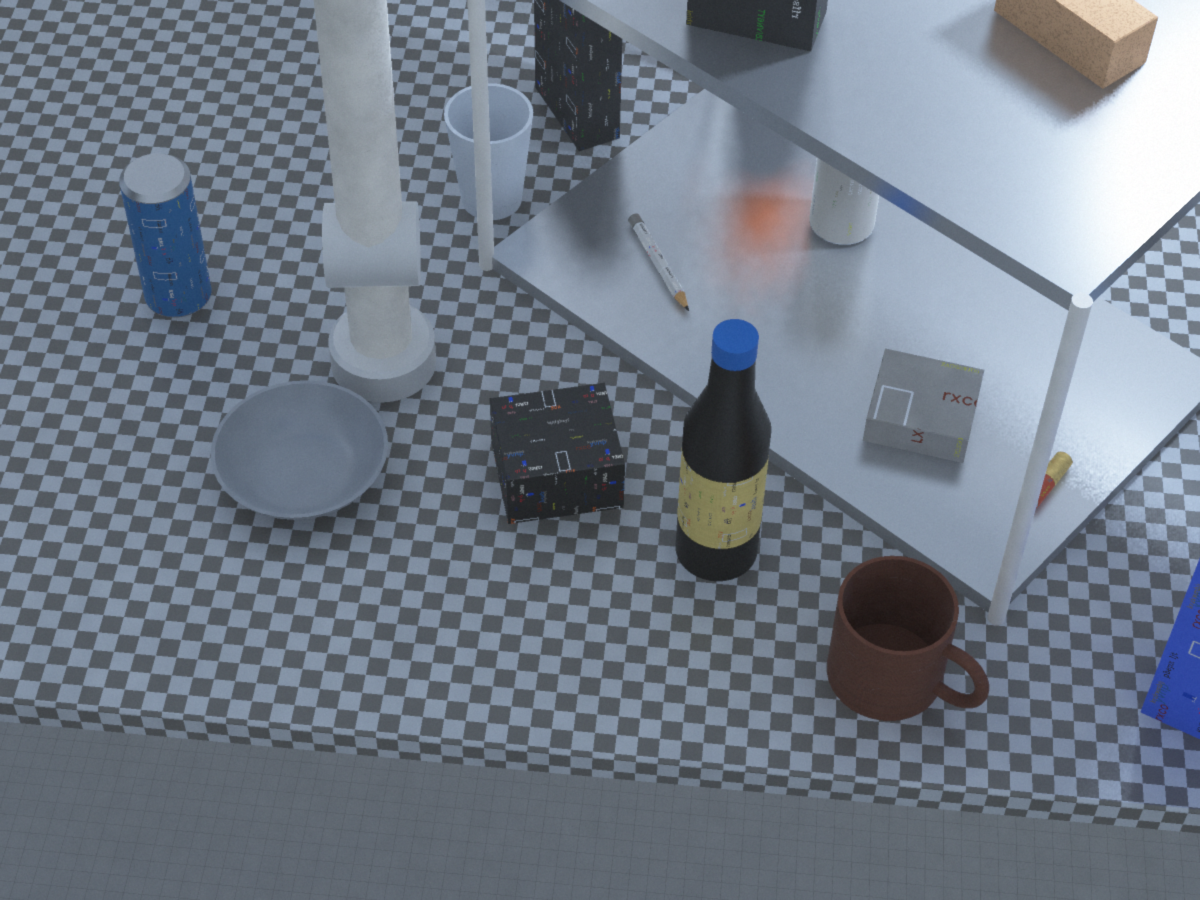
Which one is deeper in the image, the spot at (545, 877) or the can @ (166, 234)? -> the spot at (545, 877)
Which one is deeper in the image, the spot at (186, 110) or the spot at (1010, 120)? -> the spot at (186, 110)
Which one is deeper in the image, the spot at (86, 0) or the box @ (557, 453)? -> the spot at (86, 0)
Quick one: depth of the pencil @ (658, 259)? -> 1.74m
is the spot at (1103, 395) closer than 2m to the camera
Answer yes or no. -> yes
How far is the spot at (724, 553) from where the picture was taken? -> 1.54m
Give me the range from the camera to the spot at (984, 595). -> 1.55m
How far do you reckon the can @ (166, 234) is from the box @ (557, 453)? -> 0.35m
